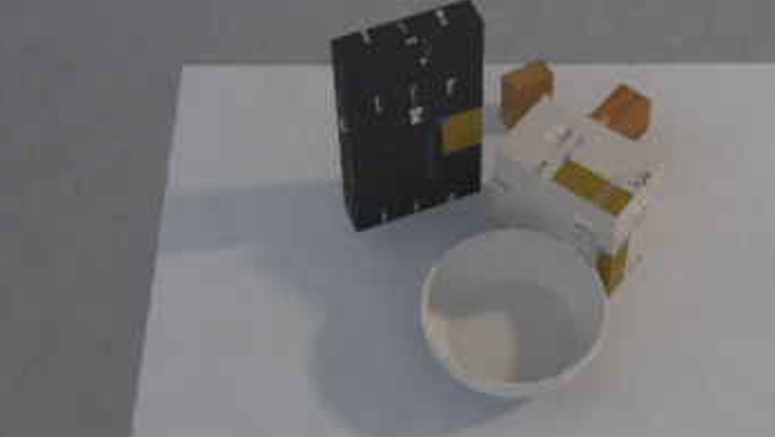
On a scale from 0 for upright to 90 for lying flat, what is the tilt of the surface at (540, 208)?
0°.
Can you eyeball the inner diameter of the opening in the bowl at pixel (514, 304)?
12.8 centimeters.
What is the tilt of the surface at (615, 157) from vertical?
90°.
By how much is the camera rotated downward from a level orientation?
53°.
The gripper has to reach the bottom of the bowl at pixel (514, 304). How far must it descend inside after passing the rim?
3.8 centimeters.
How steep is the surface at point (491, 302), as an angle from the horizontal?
0°.
